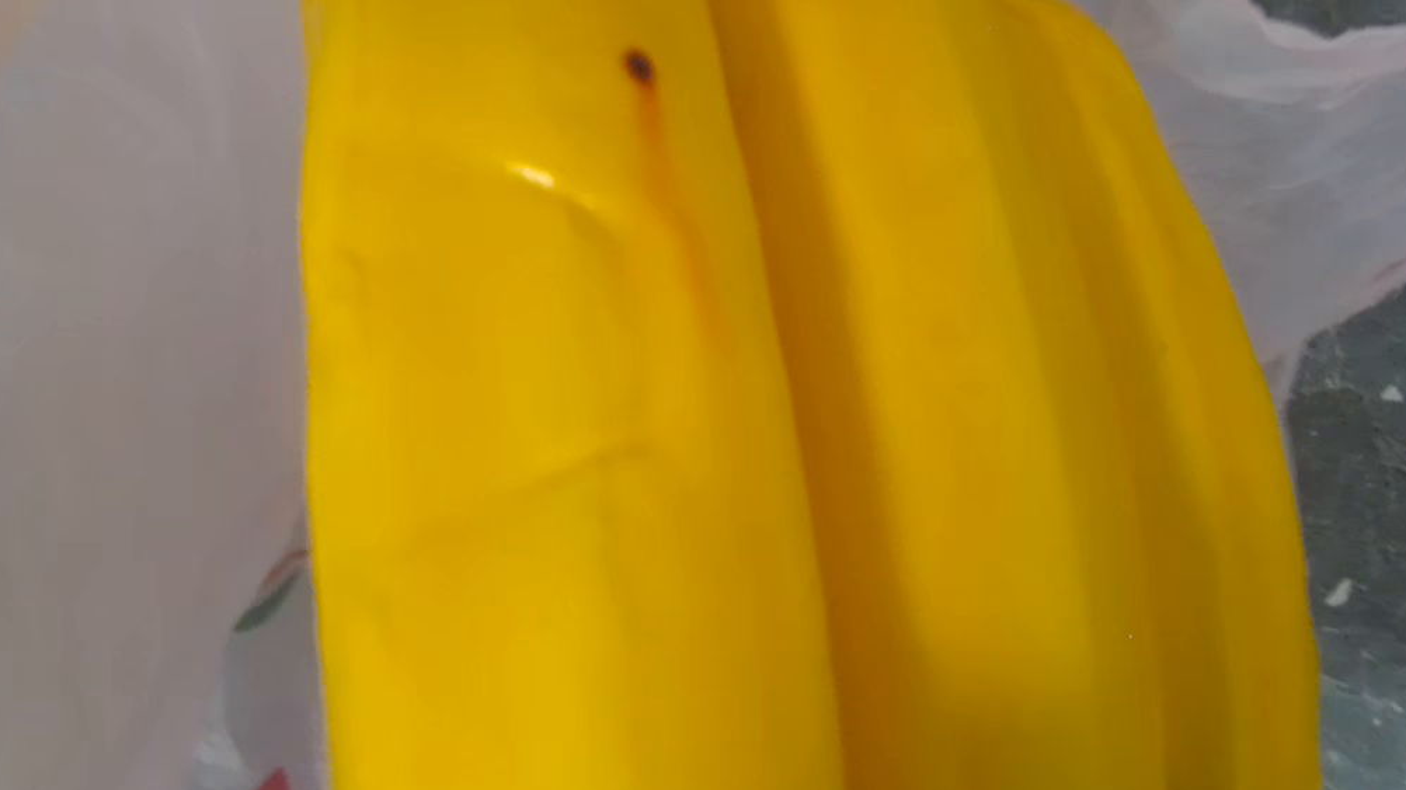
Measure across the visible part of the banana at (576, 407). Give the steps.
Actual size ≈ 3.0 cm
Edges: (309, 428), (788, 391)
Size in the image = √((788 - 309)² + (428 - 391)²) = 480 px
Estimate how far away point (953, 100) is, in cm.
7.7
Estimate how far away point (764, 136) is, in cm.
7.3
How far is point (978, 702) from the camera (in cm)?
6.7
